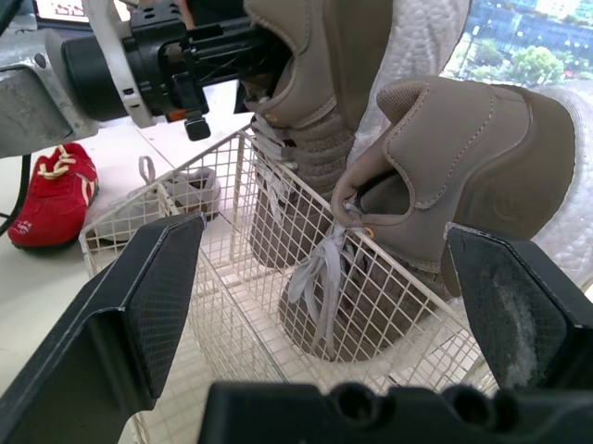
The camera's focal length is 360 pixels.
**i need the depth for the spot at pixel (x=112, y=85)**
19 centimetres

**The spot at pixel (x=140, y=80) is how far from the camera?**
19 centimetres

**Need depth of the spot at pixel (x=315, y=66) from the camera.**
18 centimetres

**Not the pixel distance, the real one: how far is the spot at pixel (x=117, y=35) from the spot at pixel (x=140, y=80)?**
2 centimetres

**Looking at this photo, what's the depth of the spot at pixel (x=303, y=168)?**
24 centimetres

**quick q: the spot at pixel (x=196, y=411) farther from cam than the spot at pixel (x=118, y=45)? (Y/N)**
Y

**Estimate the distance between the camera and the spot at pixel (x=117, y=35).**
18 centimetres

